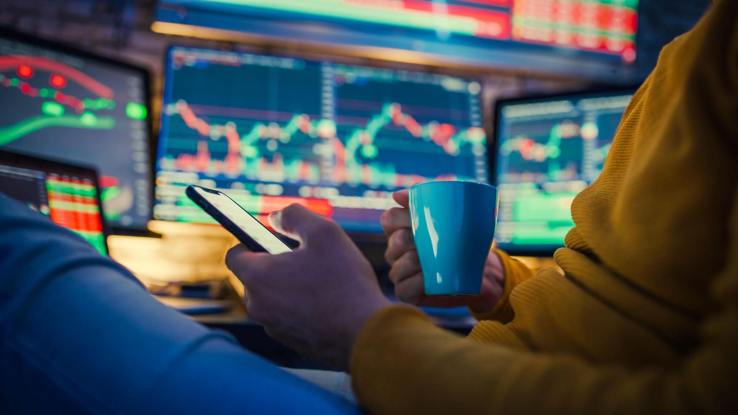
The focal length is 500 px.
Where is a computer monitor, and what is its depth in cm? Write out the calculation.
Position in the image: (310, 135)
Edge pixels: (159, 135), (484, 135)
Span in pixels = 484 - 159 = 325 px
True span ~ 59.8 cm
Depth = focal length * true span / span in pixels = 500 * 59.8 / 325 = 92.0 cm
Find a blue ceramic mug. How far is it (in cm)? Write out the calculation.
Position in the image: (452, 233)
Edge pixels: (452, 294), (454, 181)
Span in pixels = sqrt((454 - 452)**2 + (294 - 181)**2) = 113 px
True span ~ 9.8 cm
Depth = focal length * true span / span in pixels = 500 * 9.8 / 113 = 43.4 cm
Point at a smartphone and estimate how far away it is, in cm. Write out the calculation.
Position in the image: (236, 220)
Edge pixels: (187, 186), (285, 252)
Span in pixels = sqrt((285 - 187)**2 + (252 - 186)**2) = 118 px
True span ~ 10.0 cm
Depth = focal length * true span / span in pixels = 500 * 10.0 / 118 = 42.4 cm
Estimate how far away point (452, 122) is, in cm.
99.6
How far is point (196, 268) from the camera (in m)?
0.898
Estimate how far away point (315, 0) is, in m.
1.003
